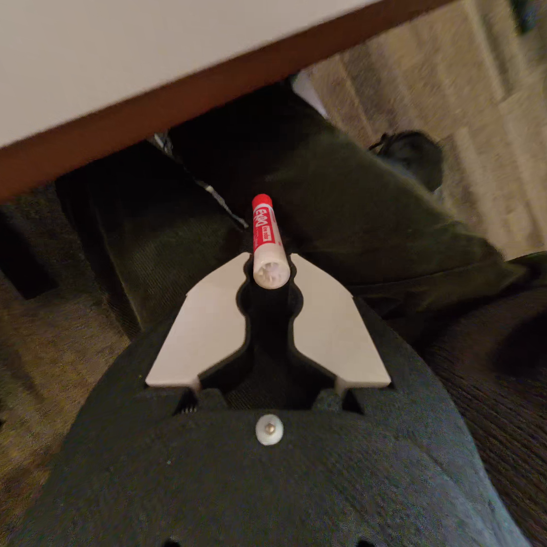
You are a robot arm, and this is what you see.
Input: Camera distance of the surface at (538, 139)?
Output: 121.9 centimetres
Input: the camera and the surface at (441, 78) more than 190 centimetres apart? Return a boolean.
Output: false
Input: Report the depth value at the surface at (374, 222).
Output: 20.8 centimetres
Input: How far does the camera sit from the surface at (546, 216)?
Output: 126.2 centimetres
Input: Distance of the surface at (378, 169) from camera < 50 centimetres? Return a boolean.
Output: true
